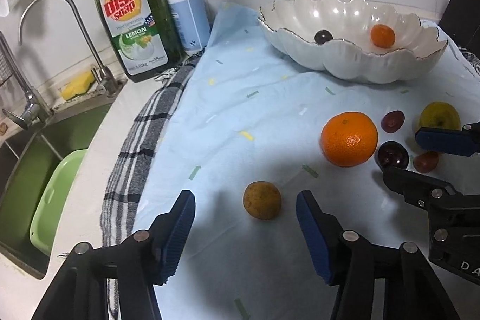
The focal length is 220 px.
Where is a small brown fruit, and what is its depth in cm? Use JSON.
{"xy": [261, 205], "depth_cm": 13.2}
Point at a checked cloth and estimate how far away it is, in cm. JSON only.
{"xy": [142, 128], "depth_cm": 23.7}
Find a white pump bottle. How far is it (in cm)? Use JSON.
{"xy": [187, 10], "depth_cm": 30.0}
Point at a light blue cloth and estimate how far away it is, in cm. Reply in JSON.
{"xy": [247, 97], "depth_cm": 23.9}
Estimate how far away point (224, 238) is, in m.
0.14
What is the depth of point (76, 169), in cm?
43.8
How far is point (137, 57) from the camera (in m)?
0.31
